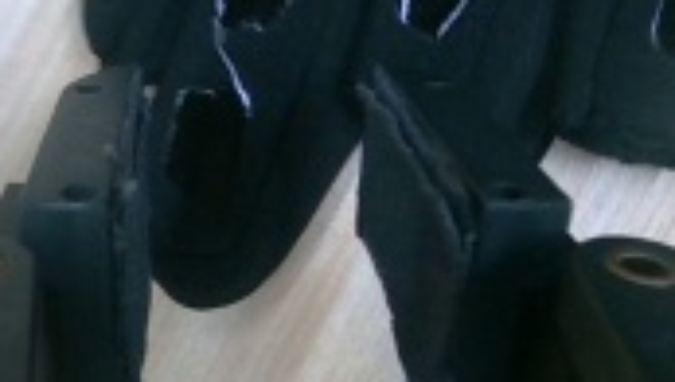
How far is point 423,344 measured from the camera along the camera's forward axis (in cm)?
9.1

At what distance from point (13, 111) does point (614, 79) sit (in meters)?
0.087

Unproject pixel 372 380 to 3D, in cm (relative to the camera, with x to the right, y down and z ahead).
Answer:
(0.5, 3.0, 13.7)

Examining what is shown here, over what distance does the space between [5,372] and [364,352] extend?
0.082 m

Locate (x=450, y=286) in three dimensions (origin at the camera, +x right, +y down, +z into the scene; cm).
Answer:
(1.0, 0.9, 8.3)

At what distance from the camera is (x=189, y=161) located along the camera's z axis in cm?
11.7

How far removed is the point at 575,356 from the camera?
7.7 centimetres

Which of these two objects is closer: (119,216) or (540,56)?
(119,216)

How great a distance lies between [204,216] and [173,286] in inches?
0.46

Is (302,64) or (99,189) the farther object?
(302,64)

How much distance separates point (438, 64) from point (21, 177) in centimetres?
6.4

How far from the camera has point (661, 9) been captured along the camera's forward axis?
12.4 cm

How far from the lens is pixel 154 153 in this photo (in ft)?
0.384

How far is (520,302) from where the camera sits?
0.084m

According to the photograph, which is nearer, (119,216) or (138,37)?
(119,216)

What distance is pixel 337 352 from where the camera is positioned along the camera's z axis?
0.444 feet

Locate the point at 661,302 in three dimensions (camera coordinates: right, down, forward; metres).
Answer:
(0.026, 0.009, 0.075)

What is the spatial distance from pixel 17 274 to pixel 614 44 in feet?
0.289

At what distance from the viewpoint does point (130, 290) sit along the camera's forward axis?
0.082 meters

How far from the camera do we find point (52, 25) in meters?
0.123
